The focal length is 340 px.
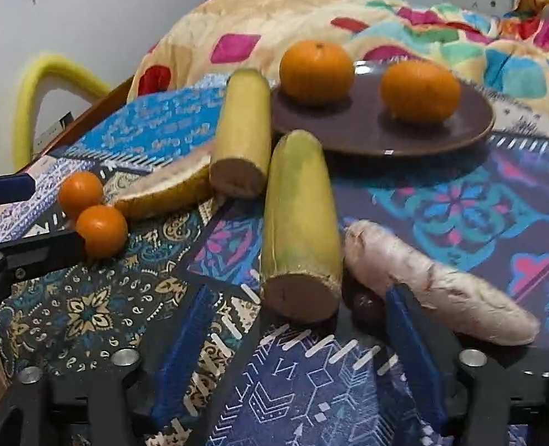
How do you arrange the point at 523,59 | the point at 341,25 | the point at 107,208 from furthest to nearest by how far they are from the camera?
the point at 341,25 > the point at 523,59 > the point at 107,208

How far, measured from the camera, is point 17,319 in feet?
0.522

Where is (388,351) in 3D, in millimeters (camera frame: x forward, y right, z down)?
(130, 46, 54)

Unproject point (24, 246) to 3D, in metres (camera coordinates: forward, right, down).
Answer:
(0.121, -0.110, 0.011)

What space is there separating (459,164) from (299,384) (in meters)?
0.183

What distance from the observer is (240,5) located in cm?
67.0

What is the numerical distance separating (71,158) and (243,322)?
0.281m

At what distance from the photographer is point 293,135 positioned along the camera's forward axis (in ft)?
0.656

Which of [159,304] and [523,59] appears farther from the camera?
[523,59]

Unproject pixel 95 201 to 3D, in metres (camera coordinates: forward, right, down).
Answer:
(0.226, -0.131, -0.015)

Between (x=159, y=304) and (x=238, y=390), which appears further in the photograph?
(x=159, y=304)

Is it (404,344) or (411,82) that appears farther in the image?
(411,82)

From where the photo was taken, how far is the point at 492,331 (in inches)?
4.10

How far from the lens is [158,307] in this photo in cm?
16.3

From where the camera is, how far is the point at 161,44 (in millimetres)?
685

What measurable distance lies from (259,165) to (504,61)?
1.762ft

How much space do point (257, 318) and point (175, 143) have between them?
0.195 metres

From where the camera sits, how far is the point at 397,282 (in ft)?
0.393

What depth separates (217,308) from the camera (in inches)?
6.27

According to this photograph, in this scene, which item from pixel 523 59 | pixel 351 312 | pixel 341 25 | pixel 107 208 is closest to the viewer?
pixel 351 312

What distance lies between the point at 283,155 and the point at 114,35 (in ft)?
5.081

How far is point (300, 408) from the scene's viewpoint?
11.7 centimetres

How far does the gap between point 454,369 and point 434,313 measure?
4.4cm
